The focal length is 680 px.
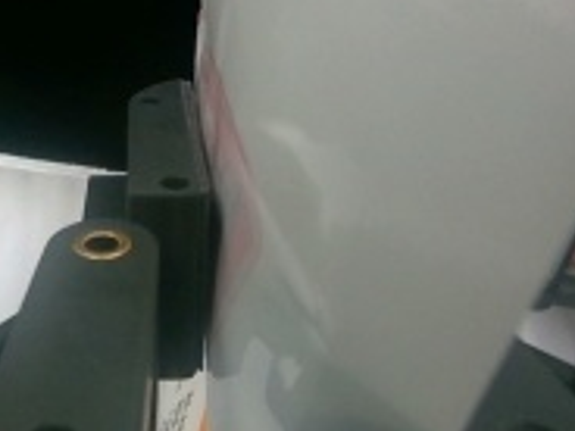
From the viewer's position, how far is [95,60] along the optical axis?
110.7 centimetres

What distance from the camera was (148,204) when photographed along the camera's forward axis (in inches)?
3.29

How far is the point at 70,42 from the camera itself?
1.099 m

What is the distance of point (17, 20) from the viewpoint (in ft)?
3.585

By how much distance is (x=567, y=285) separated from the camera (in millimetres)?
235
